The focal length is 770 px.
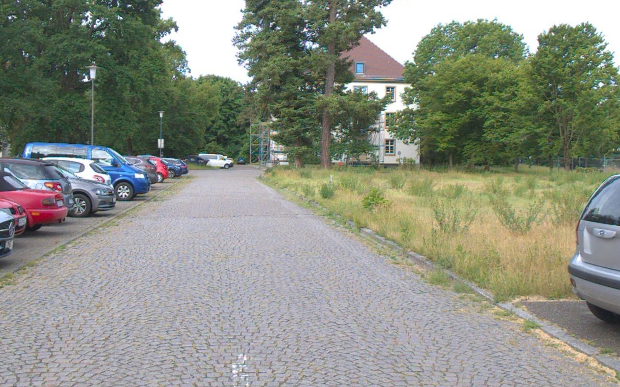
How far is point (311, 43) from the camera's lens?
72351 mm

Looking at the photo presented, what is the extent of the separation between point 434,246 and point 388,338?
18.6 ft

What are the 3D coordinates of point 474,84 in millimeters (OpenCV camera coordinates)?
(15974, -10117, 75818)

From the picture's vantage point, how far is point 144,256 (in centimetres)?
1182

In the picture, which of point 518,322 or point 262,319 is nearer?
point 262,319

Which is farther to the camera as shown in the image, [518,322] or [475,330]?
[518,322]

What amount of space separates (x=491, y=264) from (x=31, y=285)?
5971 millimetres

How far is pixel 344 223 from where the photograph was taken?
769 inches

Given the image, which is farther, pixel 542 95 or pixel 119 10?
pixel 119 10

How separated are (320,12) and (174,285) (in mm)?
58495

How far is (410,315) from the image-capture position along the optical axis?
25.4ft

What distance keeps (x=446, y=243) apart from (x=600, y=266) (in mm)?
5262

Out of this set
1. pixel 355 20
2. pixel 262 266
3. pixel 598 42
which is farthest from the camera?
pixel 355 20

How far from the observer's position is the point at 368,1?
6658 centimetres

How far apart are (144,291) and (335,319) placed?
2530mm

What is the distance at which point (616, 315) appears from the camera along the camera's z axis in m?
7.69

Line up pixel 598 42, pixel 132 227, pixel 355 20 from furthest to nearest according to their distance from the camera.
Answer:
pixel 355 20, pixel 598 42, pixel 132 227

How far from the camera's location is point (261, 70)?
2757 inches

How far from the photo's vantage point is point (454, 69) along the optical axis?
75554 mm

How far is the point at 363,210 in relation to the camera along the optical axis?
64.7 feet

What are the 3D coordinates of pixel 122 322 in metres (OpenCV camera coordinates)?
(-1.73, 1.13, 7.07)

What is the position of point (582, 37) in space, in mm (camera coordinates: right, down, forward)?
(20384, -11162, 58751)

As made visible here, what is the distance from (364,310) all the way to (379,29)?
59.9m
